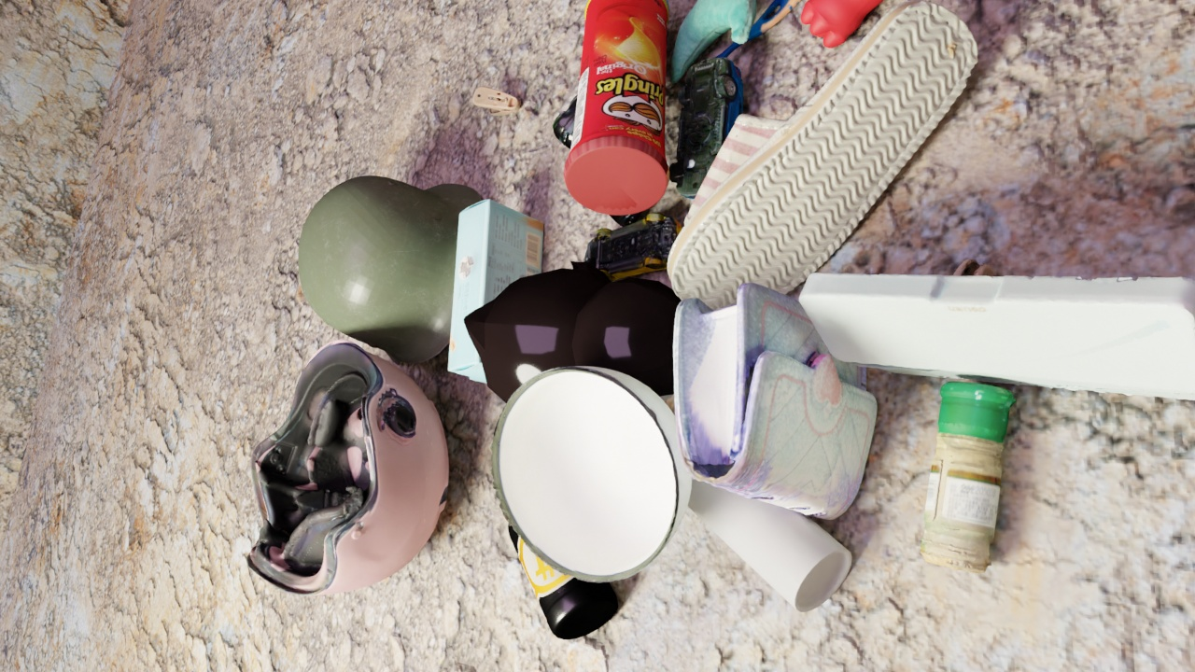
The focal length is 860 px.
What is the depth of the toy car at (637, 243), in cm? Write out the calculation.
Edges: (585, 255), (678, 233)
Physical size ≈ 8.6 cm
Size in pixels = √((678 - 585)² + (255 - 233)²) = 96 px
Depth = focal length · physical size / size in pixels = 860 · 8.6 / 96 = 77.0 cm
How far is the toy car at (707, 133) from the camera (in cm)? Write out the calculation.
Edges: (711, 58), (693, 198)
Physical size ≈ 11.9 cm
Size in pixels = √((711 - 693)² + (198 - 58)²) = 141 px
Depth = focal length · physical size / size in pixels = 860 · 11.9 / 141 = 72.6 cm
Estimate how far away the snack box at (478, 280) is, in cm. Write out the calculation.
Edges: (497, 201), (483, 383)
Physical size ≈ 18.2 cm
Size in pixels = √((497 - 483)² + (383 - 201)²) = 183 px
Depth = focal length · physical size / size in pixels = 860 · 18.2 / 183 = 85.5 cm
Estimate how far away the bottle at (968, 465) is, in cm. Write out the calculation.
Edges: (980, 382), (952, 568)
Physical size ≈ 11.3 cm
Size in pixels = √((980 - 952)² + (568 - 382)²) = 188 px
Depth = focal length · physical size / size in pixels = 860 · 11.3 / 188 = 51.7 cm
